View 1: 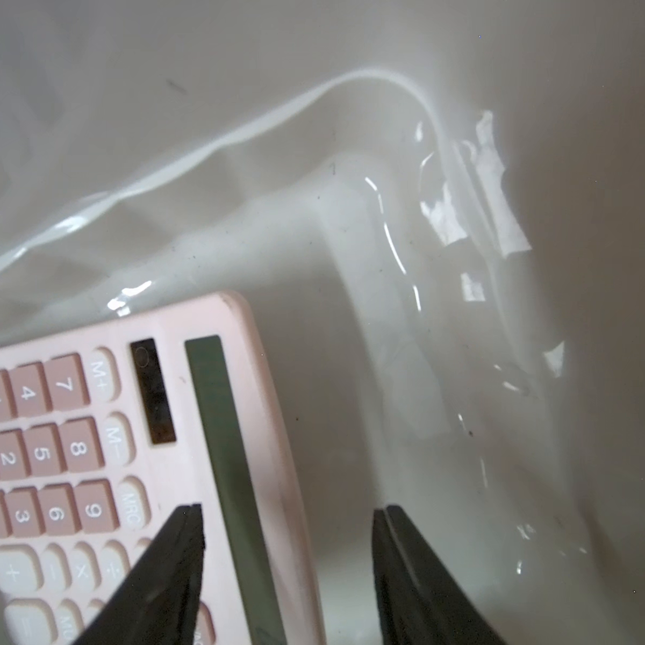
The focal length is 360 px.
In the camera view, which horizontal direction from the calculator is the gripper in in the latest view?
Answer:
right
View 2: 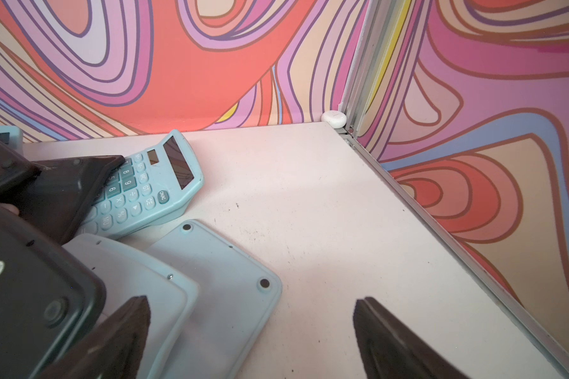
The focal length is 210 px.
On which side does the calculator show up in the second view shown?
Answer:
left
